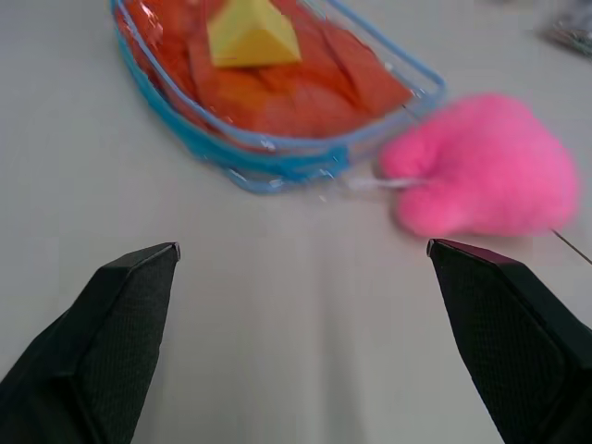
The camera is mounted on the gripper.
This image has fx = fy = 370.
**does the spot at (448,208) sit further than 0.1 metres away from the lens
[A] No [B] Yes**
[B]

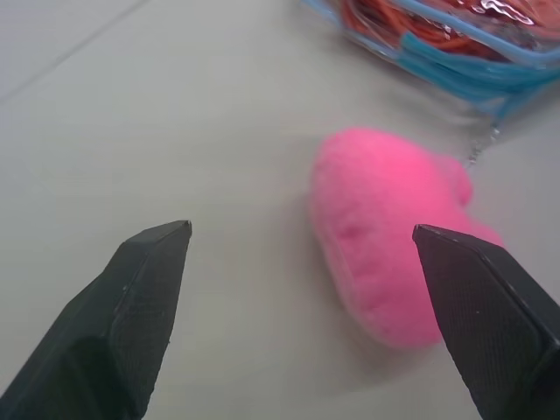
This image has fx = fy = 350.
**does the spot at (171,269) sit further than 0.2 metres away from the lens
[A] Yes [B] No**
[B]

